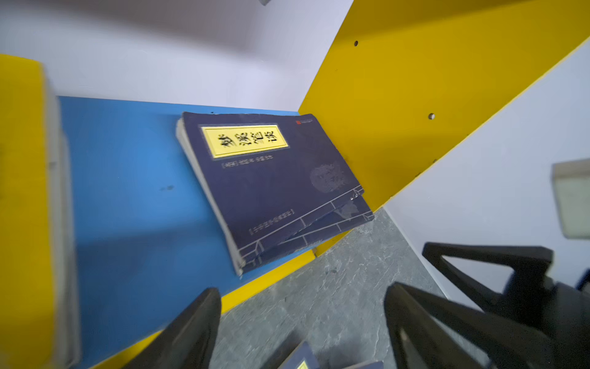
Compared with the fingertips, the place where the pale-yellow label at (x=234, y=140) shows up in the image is higher.
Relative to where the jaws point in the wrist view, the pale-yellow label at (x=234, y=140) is 3.0 cm up.
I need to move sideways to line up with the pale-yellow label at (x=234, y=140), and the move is 6.2 cm left.
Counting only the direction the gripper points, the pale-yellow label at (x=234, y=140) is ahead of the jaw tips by 13.7 cm.
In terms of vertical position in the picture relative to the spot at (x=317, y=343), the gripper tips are further up.
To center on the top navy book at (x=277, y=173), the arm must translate left.
